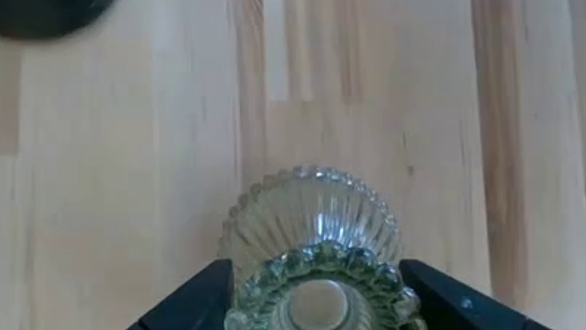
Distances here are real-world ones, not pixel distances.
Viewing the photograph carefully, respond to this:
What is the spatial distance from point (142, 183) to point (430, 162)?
11.4cm

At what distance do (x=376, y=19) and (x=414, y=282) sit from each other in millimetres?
136

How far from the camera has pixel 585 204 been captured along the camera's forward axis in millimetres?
200

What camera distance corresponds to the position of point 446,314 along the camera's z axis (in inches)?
3.15

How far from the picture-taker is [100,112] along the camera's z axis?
0.183 metres

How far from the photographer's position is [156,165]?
18.2cm

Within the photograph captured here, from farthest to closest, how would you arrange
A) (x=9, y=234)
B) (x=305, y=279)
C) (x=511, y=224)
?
1. (x=511, y=224)
2. (x=9, y=234)
3. (x=305, y=279)

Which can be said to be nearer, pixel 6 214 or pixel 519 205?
pixel 6 214

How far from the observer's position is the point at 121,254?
0.577 feet

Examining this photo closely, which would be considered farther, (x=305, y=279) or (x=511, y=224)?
(x=511, y=224)

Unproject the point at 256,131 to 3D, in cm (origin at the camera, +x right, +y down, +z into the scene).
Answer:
(-1.4, -1.3, 18.9)

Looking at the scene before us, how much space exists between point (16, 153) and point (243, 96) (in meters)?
0.089

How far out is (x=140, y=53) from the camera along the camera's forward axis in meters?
0.188

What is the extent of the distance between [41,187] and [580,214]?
215 mm

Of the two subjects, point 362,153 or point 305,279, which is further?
point 362,153

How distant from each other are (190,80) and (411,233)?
10.6 cm

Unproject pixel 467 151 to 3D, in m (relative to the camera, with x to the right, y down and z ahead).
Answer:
(0.071, -0.005, 0.197)

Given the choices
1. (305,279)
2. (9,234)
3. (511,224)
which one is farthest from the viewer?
(511,224)

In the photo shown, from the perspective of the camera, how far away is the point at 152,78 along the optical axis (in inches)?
7.36

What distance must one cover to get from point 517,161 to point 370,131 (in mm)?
63

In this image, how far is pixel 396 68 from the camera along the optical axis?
0.199 m

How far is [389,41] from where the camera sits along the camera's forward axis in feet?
0.657

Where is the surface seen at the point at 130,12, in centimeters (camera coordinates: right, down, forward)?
(-6.4, -6.0, 19.0)
